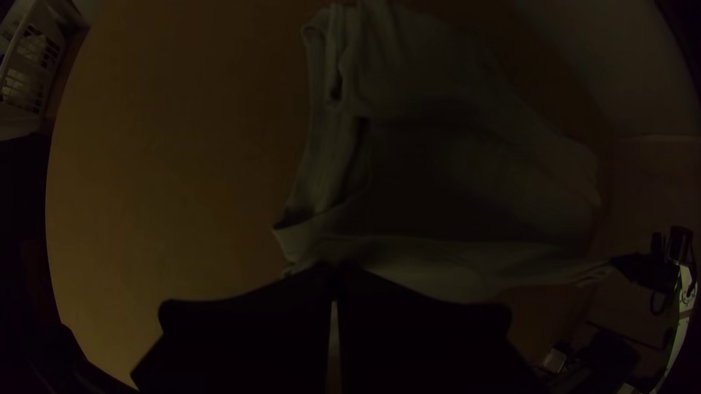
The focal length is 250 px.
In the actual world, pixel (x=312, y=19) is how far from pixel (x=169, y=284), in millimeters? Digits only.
278

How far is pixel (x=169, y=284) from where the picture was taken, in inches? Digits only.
7.1

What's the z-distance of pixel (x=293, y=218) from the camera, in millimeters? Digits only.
184

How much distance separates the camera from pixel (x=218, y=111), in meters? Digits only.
0.189

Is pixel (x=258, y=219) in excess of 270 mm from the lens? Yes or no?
no

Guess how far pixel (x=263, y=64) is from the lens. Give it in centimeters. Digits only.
19.6

